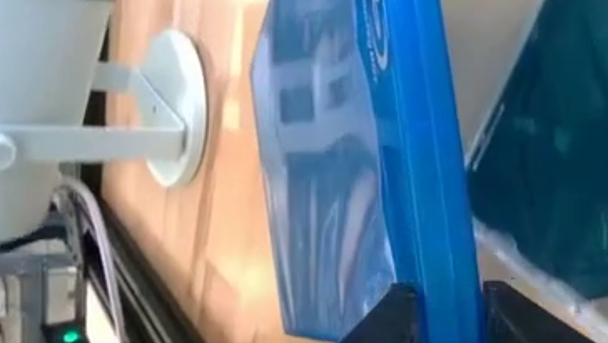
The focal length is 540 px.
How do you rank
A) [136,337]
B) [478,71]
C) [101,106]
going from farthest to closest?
[101,106] > [136,337] > [478,71]

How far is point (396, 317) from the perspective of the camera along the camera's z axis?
83 mm

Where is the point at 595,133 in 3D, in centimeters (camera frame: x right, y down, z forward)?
(8.2, -1.1, 14.3)

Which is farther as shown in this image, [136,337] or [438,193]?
[136,337]

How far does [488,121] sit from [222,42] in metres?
0.19

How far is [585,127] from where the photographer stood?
0.15 m

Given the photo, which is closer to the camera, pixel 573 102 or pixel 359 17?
pixel 359 17

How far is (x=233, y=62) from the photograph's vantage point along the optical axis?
31.2 cm

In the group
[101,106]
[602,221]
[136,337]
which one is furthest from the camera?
[101,106]

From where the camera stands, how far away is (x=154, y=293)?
0.40 metres

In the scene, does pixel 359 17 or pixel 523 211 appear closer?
pixel 359 17

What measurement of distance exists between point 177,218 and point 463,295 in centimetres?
31.9

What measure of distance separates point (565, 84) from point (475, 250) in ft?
0.26

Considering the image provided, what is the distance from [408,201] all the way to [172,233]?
1.054 feet

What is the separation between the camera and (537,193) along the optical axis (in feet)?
0.52

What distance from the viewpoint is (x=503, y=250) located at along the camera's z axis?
0.552 ft

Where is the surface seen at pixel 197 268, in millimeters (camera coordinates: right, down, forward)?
(-68, 64, 363)

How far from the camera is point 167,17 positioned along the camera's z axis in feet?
1.28

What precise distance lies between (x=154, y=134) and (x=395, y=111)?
0.881 ft

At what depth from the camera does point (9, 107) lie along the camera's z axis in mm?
296

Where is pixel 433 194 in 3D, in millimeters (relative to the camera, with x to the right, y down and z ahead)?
(25, 4, 100)

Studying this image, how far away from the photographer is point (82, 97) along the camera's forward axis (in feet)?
1.08

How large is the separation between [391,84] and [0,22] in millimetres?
239
